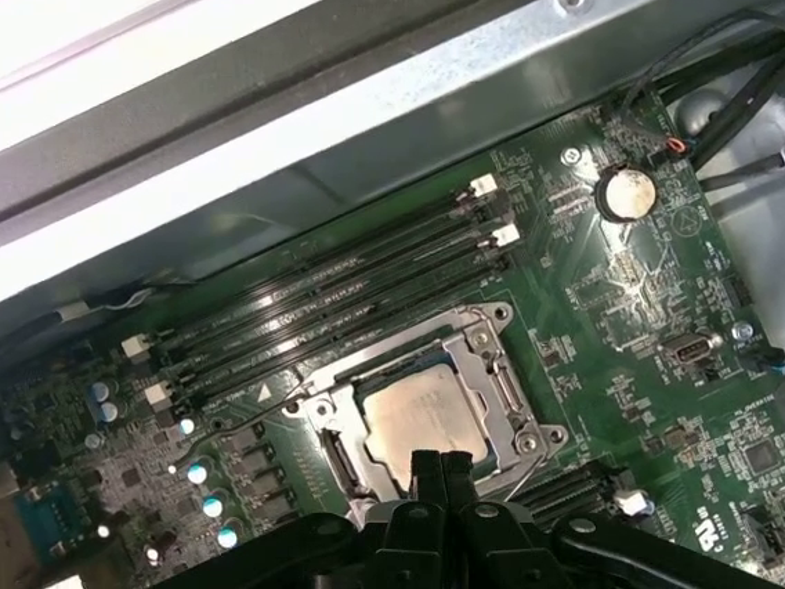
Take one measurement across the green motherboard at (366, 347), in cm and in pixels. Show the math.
Real span ~ 28.8 cm
Opposite edges: (64, 347), (759, 348)
Apparent span = sqrt((759 - 64)**2 + (348 - 347)**2) = 695 px
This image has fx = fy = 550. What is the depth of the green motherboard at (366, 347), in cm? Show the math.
Distance = focal length * real span / apparent span = 550 * 28.8 / 695 = 22.8 cm
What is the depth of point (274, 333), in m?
0.224
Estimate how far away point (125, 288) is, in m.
0.195
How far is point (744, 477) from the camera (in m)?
0.226
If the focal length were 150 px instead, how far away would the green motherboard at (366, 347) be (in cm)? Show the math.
Distance = focal length * real span / apparent span = 150 * 28.8 / 695 = 6.2 cm
